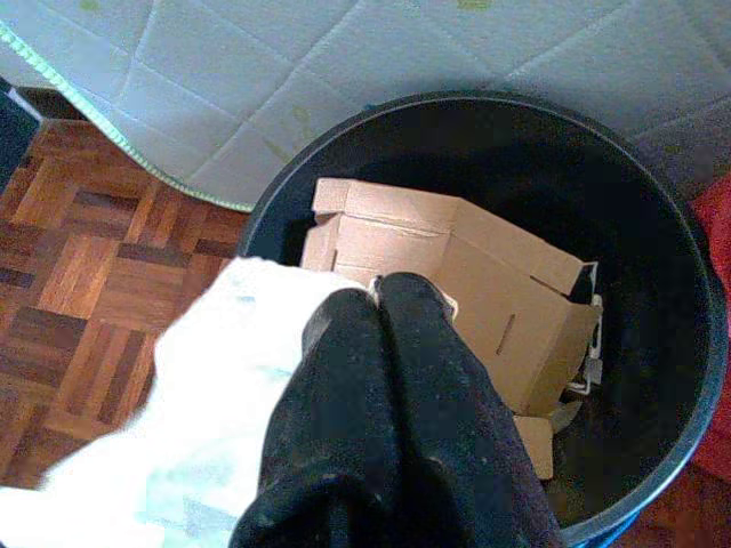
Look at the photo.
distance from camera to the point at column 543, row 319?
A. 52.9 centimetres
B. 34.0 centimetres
B
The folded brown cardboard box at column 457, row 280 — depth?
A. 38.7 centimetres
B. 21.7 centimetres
A
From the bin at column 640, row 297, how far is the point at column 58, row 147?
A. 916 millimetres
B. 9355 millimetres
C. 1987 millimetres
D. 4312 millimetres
A
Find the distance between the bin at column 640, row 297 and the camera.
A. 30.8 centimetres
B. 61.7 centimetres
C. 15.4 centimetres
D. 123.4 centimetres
A
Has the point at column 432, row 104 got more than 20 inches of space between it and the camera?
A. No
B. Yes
A
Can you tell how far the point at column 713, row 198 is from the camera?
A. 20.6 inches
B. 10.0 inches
B
